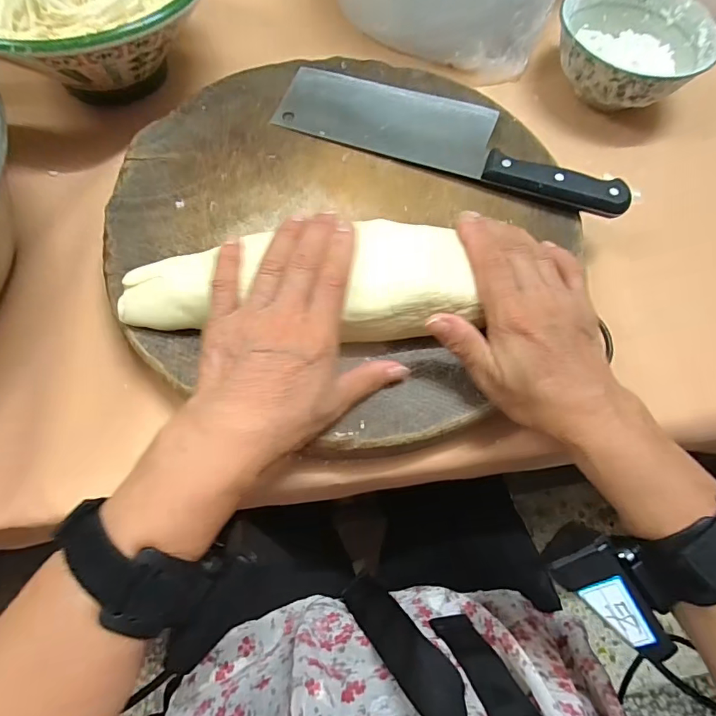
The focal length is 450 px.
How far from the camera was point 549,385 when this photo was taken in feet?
0.837

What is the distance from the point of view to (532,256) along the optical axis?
27.7 centimetres

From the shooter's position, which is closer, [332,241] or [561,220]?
[332,241]

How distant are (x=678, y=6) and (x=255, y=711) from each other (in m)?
0.717

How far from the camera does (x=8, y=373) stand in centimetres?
31.3

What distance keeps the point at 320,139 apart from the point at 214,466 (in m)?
0.283

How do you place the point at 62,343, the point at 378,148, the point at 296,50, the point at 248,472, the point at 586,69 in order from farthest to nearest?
the point at 296,50, the point at 586,69, the point at 378,148, the point at 62,343, the point at 248,472

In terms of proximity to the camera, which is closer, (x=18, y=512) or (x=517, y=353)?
(x=517, y=353)

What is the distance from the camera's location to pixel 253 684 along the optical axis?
1.051 feet

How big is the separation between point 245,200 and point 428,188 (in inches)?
5.68

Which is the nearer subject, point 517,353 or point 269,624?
point 517,353

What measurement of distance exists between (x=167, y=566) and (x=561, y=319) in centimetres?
24.5

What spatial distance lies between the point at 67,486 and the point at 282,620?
218mm

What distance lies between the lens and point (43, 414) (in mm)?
305

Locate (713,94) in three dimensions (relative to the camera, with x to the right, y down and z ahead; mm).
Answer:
(394, -292, 494)

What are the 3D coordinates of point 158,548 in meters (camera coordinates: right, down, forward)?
(-0.091, 0.087, 0.203)

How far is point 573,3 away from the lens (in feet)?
1.443

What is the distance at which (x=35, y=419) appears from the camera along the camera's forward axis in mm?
303

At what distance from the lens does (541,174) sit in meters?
0.343

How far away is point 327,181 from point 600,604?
0.338 metres

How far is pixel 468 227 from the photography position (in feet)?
0.935

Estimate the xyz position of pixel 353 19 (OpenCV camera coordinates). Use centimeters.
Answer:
(-0.4, -35.5, 46.8)

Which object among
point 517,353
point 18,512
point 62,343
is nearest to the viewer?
point 517,353
